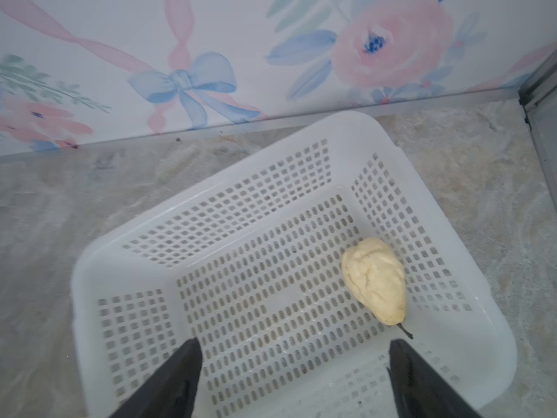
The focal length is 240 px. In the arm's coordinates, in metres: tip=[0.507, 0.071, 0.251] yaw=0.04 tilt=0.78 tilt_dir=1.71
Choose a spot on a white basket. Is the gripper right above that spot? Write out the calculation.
White basket: at (221, 268)
Spot straight below the gripper: (317, 316)
Gap right in the picture: about -0.130 m
Gap up in the picture: about 0.057 m
Picture right, in the arm's axes = (cos(yaw), sin(yaw)) = (cos(0.04), sin(0.04)) = (0.999, 0.040)
Picture up, in the arm's axes = (-sin(yaw), cos(yaw)) = (-0.040, 0.999)
Move = gap right * picture right + gap up * picture up = -0.130 * (0.999, 0.040) + 0.057 * (-0.040, 0.999) = (-0.132, 0.052) m
Target = tip + move = (0.507, 0.071) + (-0.132, 0.052) = (0.375, 0.123) m
Distance to move = sqrt((-0.132)^2 + 0.052^2) = 0.142 m
Lined up (within 0.02 m)? 0.142 >= 0.02, so no
